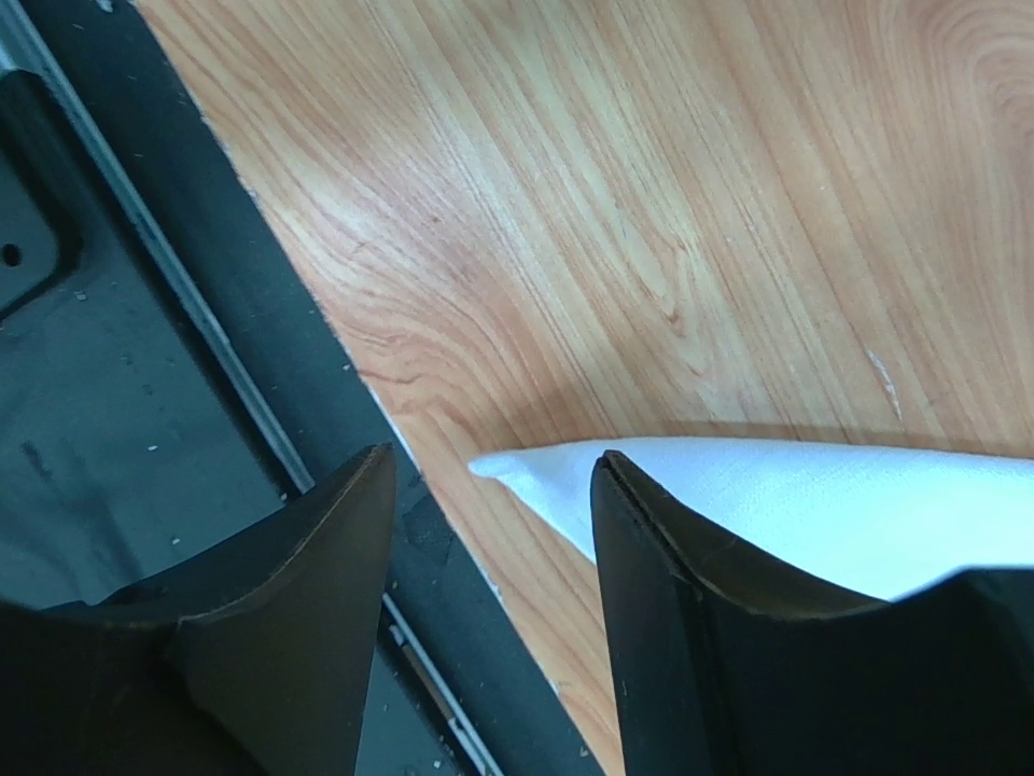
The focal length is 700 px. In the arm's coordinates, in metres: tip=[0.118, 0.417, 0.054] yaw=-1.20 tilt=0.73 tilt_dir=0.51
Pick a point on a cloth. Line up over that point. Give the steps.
Cloth: at (881, 515)
Where the gripper would land: (510, 424)
Gap right in the picture ≈ 0.097 m
Gap up in the picture ≈ -0.022 m
Picture right, in the arm's axes = (cos(yaw), sin(yaw)) = (cos(-1.20), sin(-1.20)) = (0.362, -0.932)
Picture up, in the arm's axes = (-sin(yaw), cos(yaw)) = (0.932, 0.362)
Move = gap right · picture right + gap up · picture up = 0.097 · (0.362, -0.932) + (-0.022) · (0.932, 0.362) = (0.015, -0.098) m
New position = tip + move = (0.118, 0.417) + (0.015, -0.098) = (0.133, 0.319) m
Distance to move = √(0.015² + (-0.098)²) = 0.099 m
Already lined up (within 0.02 m)? 0.099 ≥ 0.02, so no
